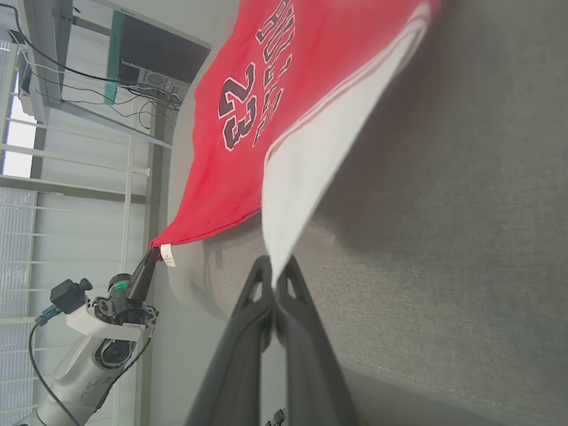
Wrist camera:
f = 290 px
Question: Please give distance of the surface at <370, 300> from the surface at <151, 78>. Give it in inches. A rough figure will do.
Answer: 54

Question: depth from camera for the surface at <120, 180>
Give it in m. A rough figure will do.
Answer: 1.95

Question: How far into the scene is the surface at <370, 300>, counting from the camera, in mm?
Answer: 198

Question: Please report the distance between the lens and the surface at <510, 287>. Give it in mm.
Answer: 136

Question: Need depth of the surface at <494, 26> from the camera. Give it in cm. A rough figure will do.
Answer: 14

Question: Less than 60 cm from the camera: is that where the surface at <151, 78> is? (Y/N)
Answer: N

